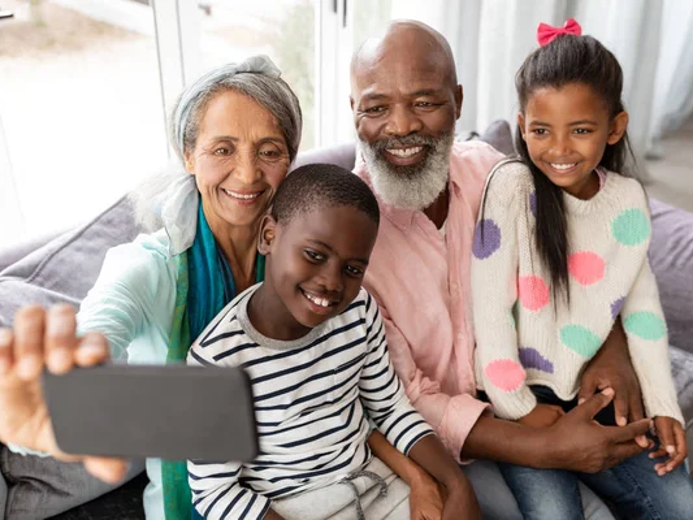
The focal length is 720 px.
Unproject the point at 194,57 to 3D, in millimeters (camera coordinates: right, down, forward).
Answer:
(-529, -702, 2498)

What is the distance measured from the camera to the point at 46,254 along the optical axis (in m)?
1.53

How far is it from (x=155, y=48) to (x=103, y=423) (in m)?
2.10

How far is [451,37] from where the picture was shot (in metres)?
2.75

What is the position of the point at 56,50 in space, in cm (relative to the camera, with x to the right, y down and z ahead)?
(-97, -70, 239)

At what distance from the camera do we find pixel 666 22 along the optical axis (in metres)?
3.72

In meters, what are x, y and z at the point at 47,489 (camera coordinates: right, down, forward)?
(-0.57, 0.44, 1.37)

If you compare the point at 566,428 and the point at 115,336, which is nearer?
the point at 115,336

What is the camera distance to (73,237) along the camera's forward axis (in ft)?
5.17

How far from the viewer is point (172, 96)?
252 cm

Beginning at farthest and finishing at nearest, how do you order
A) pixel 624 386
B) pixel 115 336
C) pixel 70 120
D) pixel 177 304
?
pixel 70 120, pixel 624 386, pixel 177 304, pixel 115 336

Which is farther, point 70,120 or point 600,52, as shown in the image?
point 70,120

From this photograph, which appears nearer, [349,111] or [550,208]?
[550,208]

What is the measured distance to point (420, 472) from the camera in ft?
4.28

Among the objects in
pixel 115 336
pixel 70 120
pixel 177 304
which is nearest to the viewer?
pixel 115 336

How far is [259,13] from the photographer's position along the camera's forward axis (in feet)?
8.89

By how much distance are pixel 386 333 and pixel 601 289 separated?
451 mm

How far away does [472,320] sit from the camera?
1.53 metres

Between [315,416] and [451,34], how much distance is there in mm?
1939

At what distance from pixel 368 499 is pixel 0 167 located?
1.70 m

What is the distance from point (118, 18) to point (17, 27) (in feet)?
1.14

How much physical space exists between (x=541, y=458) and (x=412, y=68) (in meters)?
0.80

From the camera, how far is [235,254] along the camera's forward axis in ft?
4.45
